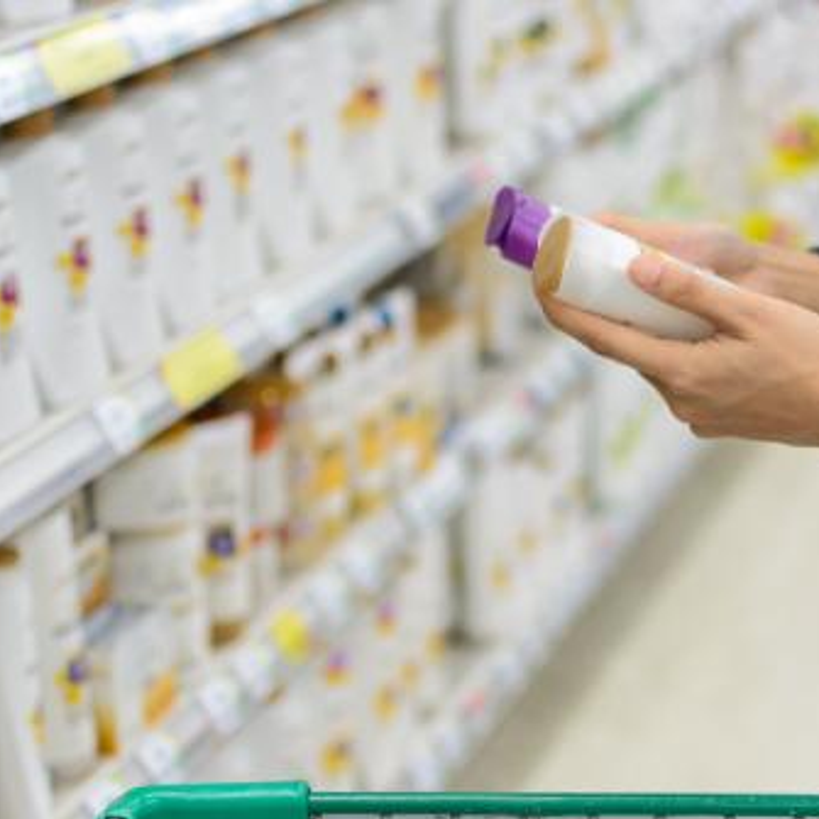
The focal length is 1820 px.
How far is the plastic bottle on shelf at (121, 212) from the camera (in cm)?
187.2
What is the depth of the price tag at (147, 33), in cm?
174.7
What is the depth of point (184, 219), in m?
1.978
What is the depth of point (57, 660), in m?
1.829
